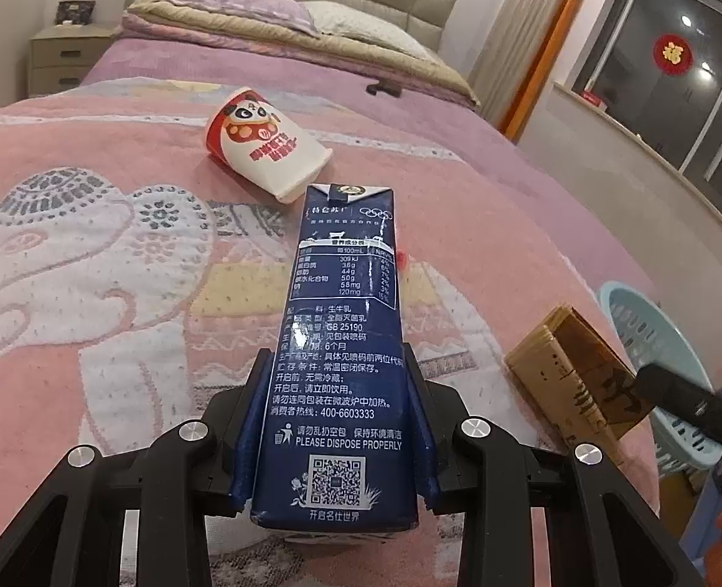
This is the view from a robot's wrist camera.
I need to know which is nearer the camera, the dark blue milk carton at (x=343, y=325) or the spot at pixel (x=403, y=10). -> That's the dark blue milk carton at (x=343, y=325).
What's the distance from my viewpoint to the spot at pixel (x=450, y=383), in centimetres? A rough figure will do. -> Around 18 centimetres.
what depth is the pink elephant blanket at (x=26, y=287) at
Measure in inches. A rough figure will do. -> 5 inches.
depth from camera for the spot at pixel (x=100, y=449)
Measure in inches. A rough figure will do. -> Around 4 inches.
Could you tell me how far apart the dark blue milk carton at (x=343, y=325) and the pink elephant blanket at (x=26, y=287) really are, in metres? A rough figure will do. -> It's about 0.14 metres.
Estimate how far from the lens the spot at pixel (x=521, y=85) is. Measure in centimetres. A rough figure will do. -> Roughly 204 centimetres.
